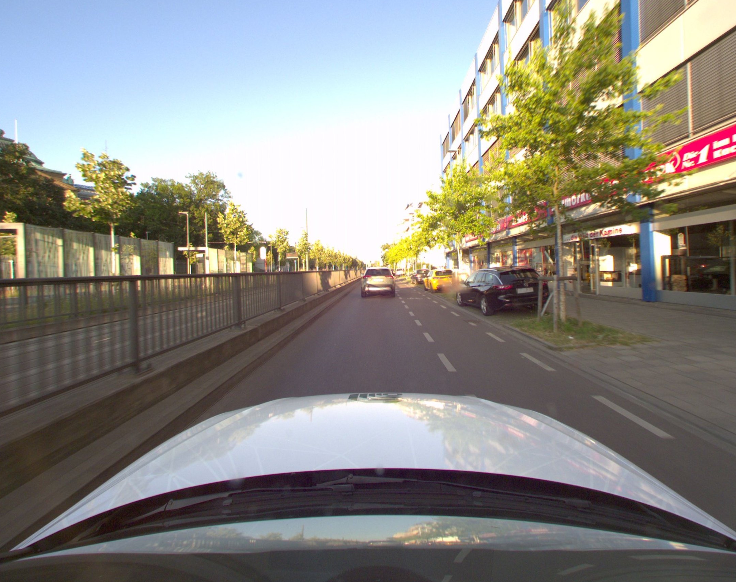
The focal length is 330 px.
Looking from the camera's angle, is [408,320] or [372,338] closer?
[372,338]

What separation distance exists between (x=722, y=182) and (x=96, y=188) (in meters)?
17.1

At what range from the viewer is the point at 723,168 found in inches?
293

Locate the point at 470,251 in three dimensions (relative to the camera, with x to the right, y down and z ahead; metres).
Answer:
(9.55, -3.63, 30.39)

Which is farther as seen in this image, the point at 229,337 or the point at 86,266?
the point at 86,266

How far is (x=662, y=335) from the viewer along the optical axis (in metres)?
6.23

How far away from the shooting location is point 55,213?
4429 cm

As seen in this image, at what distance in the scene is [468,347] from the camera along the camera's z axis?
642 centimetres

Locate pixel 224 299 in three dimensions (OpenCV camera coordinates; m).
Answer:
(-2.35, 0.13, 5.43)

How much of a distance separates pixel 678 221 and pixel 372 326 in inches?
360

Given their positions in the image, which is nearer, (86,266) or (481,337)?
(481,337)

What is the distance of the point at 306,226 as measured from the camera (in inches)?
1761

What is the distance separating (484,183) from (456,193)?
752 cm

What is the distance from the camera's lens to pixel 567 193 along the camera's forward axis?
734 centimetres

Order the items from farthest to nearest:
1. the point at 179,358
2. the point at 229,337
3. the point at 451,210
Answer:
the point at 451,210, the point at 229,337, the point at 179,358

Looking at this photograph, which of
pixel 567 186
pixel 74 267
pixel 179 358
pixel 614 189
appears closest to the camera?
pixel 179 358

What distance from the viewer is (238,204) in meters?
21.5

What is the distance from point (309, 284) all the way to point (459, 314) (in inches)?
211

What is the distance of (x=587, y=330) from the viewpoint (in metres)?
6.92

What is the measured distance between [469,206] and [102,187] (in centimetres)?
1509

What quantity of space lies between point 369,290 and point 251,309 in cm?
1047

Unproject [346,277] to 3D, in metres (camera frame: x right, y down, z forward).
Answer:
(-1.64, -1.06, 25.04)

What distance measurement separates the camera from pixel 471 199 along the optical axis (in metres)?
15.5
